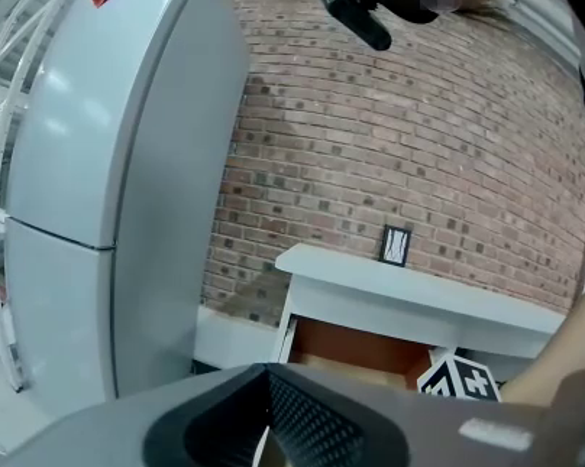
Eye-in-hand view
i need the depth for the brick wall at pixel column 443, row 139
I need it in inches. Roughly is fine. Answer in JSON. Answer: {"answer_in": 33}
In this picture, how far from the camera is the white fridge at pixel column 123, row 184 in inches? Roughly is fine. Answer in JSON. Answer: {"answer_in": 14}
What is the depth value of the surface at column 356, row 149 in inches? Roughly is fine. Answer in JSON. Answer: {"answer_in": 34}
quick check: the surface at column 322, row 93 or the surface at column 125, row 227 closer to cam? Answer in JSON. Answer: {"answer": "surface at column 125, row 227"}
